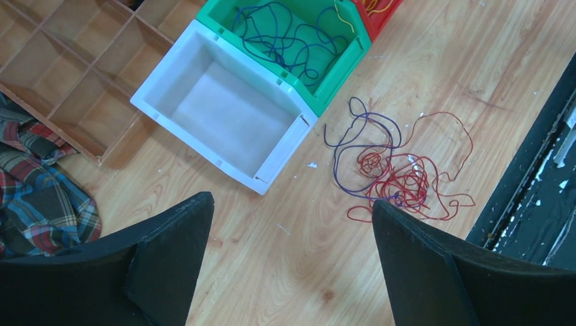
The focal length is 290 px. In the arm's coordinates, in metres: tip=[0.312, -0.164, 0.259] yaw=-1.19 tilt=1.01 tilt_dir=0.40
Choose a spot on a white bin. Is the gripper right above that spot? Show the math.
White bin: pixel (210, 95)
Spot straight below the gripper: (298, 204)
Error right in the picture ≈ -0.123 m
Error up in the picture ≈ 0.147 m
Picture right, in the arm's axes = (cos(yaw), sin(yaw)) = (cos(-1.19), sin(-1.19)) = (0.372, -0.928)
Picture up, in the arm's axes = (-sin(yaw), cos(yaw)) = (0.928, 0.372)
Move = error right * picture right + error up * picture up = -0.123 * (0.372, -0.928) + 0.147 * (0.928, 0.372) = (0.091, 0.169) m
Target = tip + move = (0.312, -0.164) + (0.091, 0.169) = (0.403, 0.005) m
Length of the move = sqrt(0.091^2 + 0.169^2) = 0.192 m
Lined up (within 0.02 m)? 0.192 >= 0.02, so no
